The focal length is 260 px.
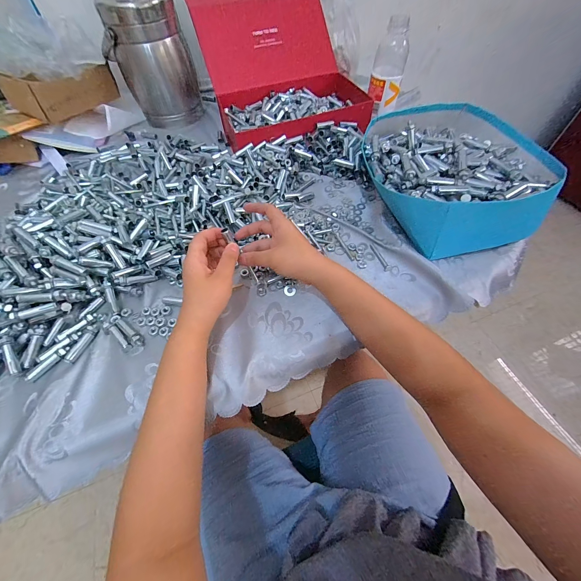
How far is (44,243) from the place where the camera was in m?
0.372

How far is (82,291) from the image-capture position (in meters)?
0.369

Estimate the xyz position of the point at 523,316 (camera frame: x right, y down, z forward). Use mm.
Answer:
(1005, 112, 1142)

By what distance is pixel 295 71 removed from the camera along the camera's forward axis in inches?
24.06

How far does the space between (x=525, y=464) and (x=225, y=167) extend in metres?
0.583

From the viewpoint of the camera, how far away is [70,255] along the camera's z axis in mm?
372

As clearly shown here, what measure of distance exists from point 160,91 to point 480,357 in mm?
1429

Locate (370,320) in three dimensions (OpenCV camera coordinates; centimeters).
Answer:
(9.6, 3.6, 31.6)

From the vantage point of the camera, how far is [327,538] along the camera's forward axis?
0.339m

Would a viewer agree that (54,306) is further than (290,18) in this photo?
No

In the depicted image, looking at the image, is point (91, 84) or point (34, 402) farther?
point (91, 84)

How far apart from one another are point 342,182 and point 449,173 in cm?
18.9

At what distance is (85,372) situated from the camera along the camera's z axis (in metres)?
0.336

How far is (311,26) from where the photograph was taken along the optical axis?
24.01 inches

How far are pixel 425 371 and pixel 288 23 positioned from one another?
0.782 m

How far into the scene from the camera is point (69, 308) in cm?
36.1

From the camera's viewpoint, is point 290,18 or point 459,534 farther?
point 290,18

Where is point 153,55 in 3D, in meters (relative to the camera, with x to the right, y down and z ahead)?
(-0.296, -0.507, 0.570)

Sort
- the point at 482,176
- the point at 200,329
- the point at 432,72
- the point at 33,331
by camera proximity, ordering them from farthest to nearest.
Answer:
the point at 432,72 → the point at 482,176 → the point at 33,331 → the point at 200,329

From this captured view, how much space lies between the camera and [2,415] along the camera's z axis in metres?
0.314

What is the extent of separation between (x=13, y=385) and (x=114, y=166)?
457 mm

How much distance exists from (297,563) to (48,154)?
35.08 inches

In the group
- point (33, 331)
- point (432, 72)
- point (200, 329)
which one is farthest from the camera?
point (432, 72)
